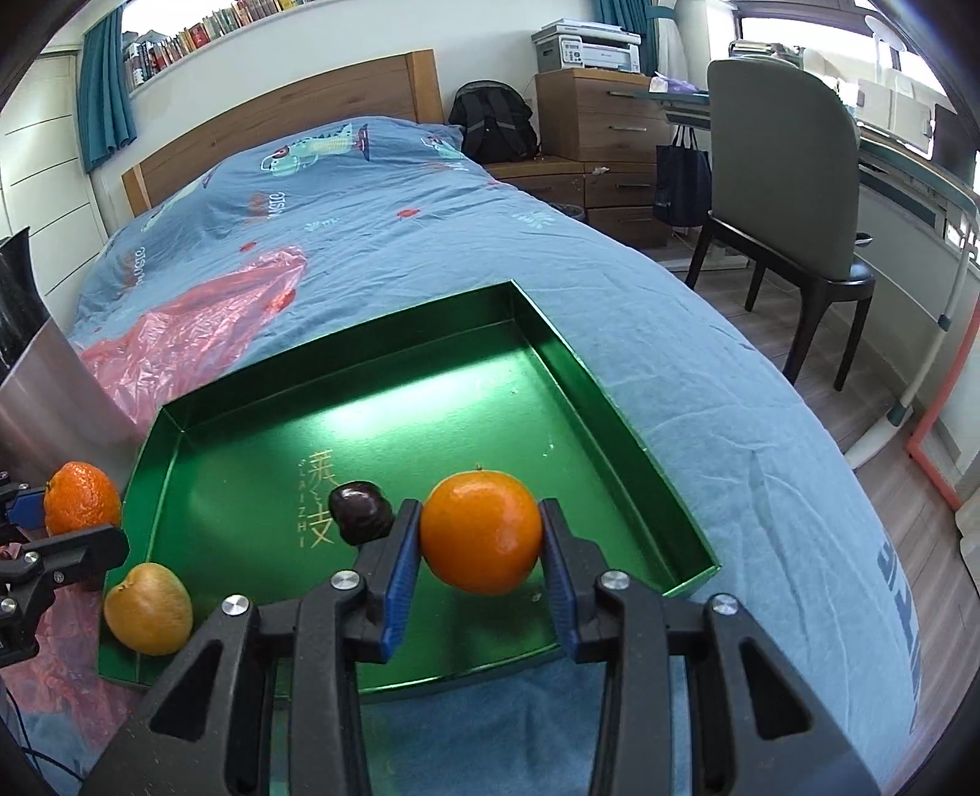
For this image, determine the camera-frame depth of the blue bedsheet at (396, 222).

53.7 cm

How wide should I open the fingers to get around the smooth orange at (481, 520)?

3.6 cm

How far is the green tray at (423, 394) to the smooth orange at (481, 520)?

14.2 cm

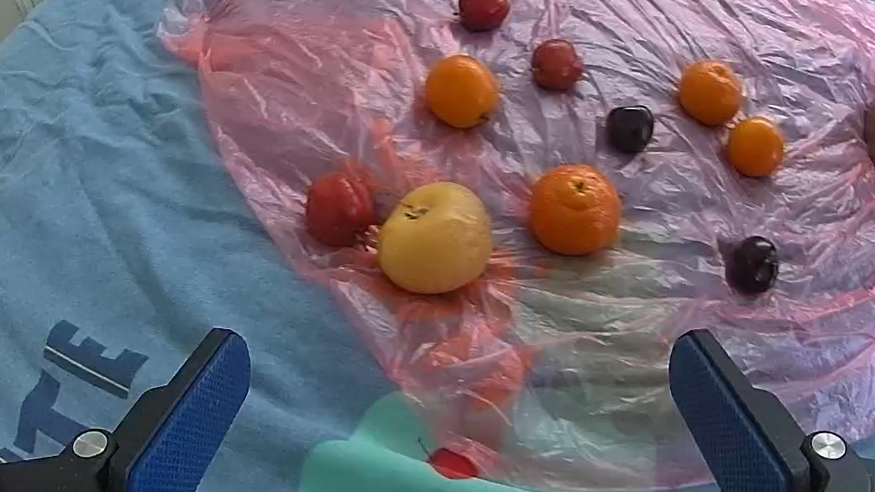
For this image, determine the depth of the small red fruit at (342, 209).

23.3 cm

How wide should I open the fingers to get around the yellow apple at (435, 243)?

4.9 cm

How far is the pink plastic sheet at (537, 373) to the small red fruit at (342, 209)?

11.3 cm

